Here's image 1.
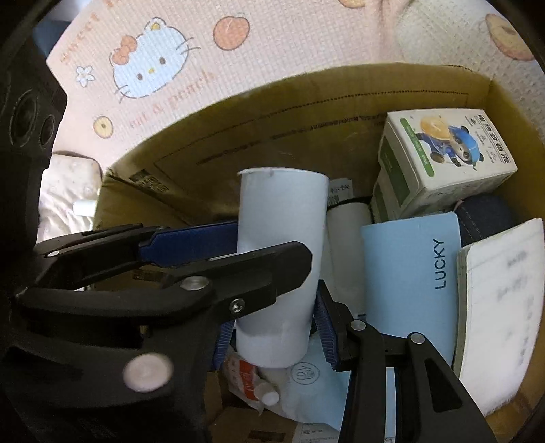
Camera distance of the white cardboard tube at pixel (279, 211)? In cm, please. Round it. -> 9 cm
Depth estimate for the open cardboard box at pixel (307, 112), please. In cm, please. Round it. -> 9 cm
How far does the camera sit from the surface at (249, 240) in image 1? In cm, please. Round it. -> 10 cm
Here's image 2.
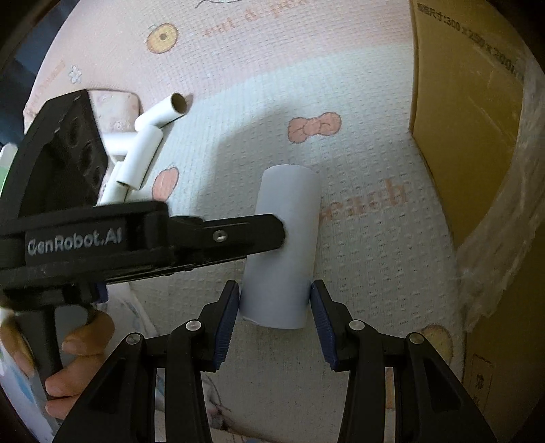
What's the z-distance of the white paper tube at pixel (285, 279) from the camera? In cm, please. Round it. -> 12 cm
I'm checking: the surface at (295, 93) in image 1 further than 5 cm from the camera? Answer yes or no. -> Yes
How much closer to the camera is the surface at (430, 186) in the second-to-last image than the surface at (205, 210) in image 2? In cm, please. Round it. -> 15 cm
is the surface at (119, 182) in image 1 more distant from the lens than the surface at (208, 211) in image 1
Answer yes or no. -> No
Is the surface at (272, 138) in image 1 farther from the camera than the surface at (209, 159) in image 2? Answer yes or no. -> No
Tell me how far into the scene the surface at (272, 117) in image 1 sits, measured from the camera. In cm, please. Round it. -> 10 cm
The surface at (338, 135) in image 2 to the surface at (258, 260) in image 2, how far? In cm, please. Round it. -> 15 cm
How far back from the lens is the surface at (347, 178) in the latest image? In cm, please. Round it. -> 17 cm
